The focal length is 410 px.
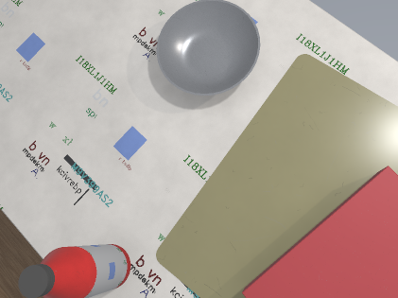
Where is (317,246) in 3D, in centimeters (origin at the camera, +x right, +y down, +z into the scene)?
(14.1, 11.5, 48.8)

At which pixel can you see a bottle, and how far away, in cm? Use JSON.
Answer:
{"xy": [76, 273], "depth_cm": 43.6}

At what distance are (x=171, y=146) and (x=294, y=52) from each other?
0.750ft

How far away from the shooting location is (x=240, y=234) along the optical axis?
1.833ft

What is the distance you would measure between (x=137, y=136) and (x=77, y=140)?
0.309ft

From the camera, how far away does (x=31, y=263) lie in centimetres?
109.6

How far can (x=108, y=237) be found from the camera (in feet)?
1.940

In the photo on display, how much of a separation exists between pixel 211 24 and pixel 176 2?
0.253ft

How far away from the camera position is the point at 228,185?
0.575 meters

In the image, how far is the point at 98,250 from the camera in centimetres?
50.6

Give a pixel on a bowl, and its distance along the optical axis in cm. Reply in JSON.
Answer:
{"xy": [208, 47], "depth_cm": 61.9}

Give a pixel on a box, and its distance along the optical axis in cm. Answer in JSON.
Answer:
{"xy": [373, 279], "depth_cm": 47.0}

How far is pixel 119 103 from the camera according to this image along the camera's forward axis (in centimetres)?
63.0

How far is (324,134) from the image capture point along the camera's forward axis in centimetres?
56.5

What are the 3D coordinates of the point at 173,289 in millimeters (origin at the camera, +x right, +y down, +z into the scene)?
(-34, 189, 561)

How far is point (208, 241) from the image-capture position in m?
0.565
